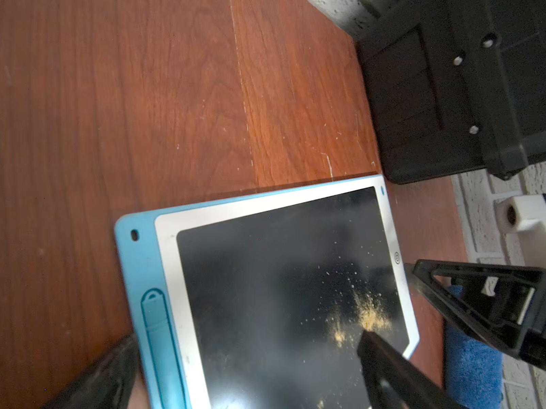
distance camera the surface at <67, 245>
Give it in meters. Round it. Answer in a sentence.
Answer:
The z-distance from the camera to the surface at <67, 245> is 0.08 m.
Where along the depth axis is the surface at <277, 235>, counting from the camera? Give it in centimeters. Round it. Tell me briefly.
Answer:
The surface at <277, 235> sits 15 cm from the camera.
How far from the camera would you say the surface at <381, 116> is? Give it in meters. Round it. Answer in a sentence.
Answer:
The surface at <381, 116> has a depth from the camera of 0.28 m.
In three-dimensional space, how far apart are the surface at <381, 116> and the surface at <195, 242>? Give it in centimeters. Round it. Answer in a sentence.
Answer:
The actual distance between the surface at <381, 116> and the surface at <195, 242> is close to 26 cm.
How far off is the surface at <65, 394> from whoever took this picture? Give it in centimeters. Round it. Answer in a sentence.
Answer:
In camera coordinates, the surface at <65, 394> has a depth of 6 cm.
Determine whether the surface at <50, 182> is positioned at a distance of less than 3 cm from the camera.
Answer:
no
